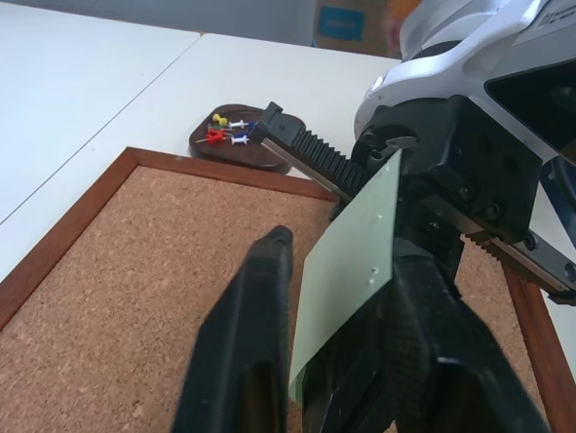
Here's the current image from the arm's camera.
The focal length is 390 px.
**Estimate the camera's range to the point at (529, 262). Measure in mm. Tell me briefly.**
The camera is separated from the point at (529, 262) by 116 millimeters.

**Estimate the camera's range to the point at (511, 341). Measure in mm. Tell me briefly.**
The camera is separated from the point at (511, 341) by 202 millimeters.

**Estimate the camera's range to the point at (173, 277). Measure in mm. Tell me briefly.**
The camera is separated from the point at (173, 277) by 218 millimeters.

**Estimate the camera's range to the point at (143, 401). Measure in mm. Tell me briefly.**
The camera is separated from the point at (143, 401) by 168 millimeters.

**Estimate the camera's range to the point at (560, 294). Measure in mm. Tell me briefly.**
The camera is separated from the point at (560, 294) by 121 millimeters.

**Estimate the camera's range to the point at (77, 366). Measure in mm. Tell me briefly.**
The camera is separated from the point at (77, 366) by 177 millimeters.

